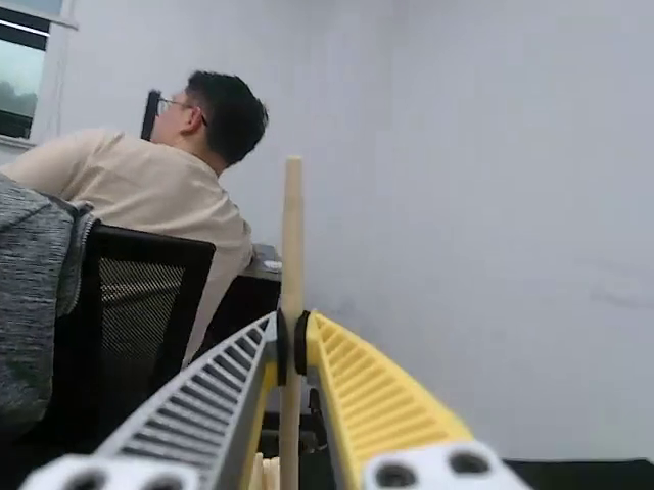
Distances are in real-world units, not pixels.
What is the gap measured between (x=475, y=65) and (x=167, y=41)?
1.316m

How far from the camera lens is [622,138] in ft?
2.828

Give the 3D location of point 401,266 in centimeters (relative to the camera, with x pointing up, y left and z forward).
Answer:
(-8.2, -24.8, 135.1)

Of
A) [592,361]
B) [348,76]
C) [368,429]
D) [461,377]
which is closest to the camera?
[368,429]

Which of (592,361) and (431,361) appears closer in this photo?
(592,361)

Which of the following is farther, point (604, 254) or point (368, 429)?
point (604, 254)

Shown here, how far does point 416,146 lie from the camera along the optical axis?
4.503 ft

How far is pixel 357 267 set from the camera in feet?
5.057

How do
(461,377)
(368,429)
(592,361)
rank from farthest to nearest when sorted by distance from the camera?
(461,377) → (592,361) → (368,429)

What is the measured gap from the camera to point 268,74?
2.022m

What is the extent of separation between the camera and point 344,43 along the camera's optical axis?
1.786 meters

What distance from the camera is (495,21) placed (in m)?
1.184

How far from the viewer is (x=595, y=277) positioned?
0.874 metres

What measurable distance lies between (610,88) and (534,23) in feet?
0.921

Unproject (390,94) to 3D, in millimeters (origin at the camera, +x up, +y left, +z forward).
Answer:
(473, -245, 1524)

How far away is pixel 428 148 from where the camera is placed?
1327 mm

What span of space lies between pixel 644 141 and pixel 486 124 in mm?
383

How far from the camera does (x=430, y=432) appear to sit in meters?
0.083

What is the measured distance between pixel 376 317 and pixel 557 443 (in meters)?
0.614

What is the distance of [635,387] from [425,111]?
87.9 centimetres

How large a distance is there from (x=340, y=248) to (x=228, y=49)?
1019 mm

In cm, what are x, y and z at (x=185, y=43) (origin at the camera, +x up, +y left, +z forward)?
(82.0, 54.7, 195.6)

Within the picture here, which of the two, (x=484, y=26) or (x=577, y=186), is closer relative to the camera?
(x=577, y=186)
